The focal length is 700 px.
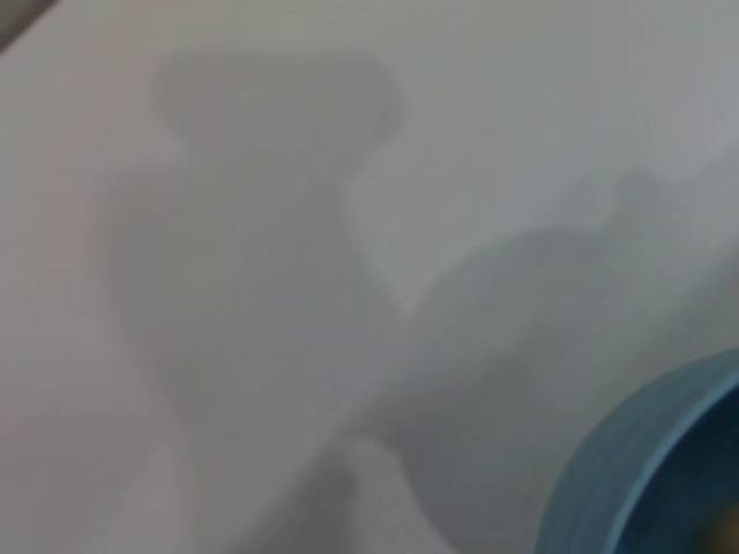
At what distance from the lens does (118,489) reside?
0.962 feet

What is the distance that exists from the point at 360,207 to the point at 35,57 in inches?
6.46

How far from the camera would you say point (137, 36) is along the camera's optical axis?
1.059 ft

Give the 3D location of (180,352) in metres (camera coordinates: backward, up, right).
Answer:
(-0.301, -0.031, -0.077)

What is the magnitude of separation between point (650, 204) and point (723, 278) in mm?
43

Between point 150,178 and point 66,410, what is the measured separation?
0.106 m

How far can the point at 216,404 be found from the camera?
0.298m

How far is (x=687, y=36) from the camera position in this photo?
0.315m

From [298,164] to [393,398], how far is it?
0.111m

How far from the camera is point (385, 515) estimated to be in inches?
11.40

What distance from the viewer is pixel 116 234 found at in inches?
12.18

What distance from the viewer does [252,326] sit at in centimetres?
30.2

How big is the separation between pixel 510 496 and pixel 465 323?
7.3 centimetres

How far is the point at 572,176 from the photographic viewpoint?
30.8 centimetres

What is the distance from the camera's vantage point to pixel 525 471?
291mm

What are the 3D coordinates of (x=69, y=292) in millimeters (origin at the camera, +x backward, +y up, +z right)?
(-306, -5, -126)

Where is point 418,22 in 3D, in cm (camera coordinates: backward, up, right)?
(-31.9, 11.6, 2.6)

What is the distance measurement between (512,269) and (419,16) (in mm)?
122
